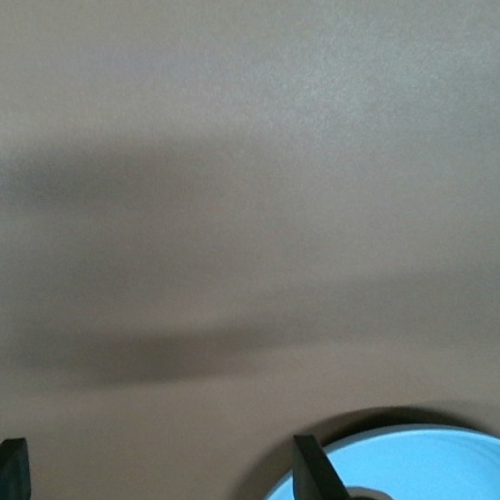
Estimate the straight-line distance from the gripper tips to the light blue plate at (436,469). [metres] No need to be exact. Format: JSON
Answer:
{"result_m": 0.19}
